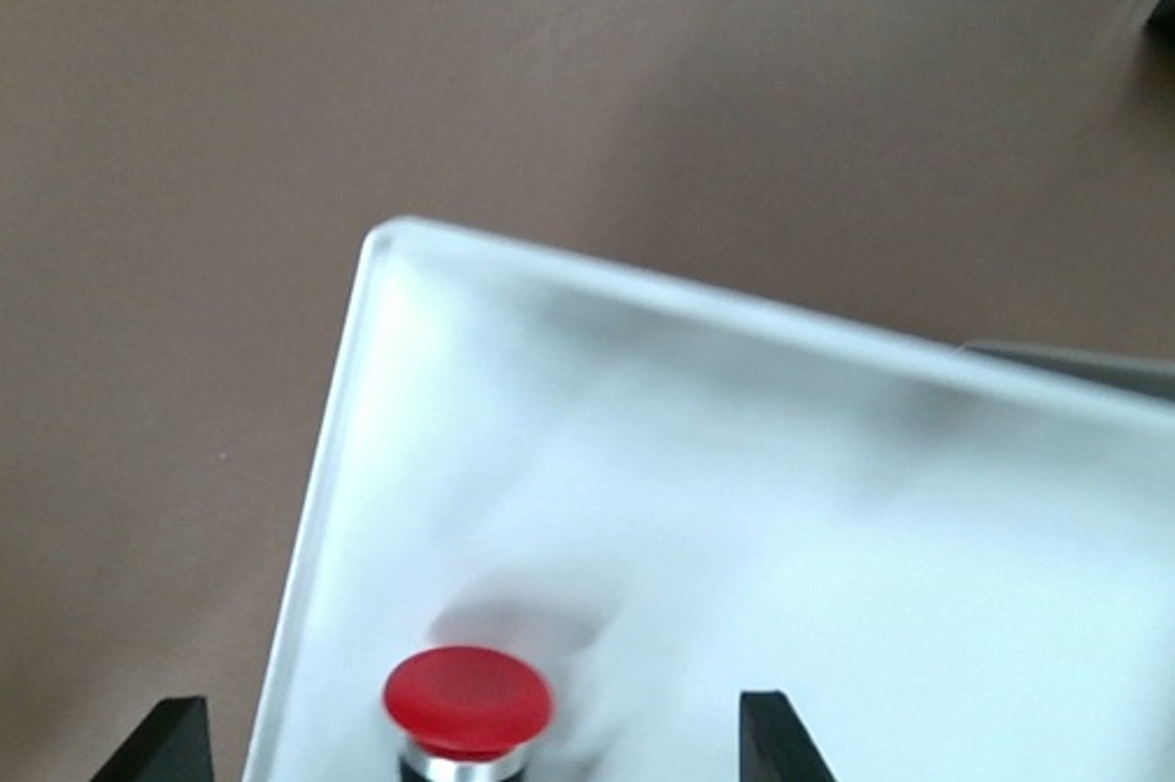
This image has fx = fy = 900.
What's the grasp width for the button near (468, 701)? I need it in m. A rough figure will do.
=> 0.04m.
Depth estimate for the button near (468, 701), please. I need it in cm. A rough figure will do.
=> 20cm.
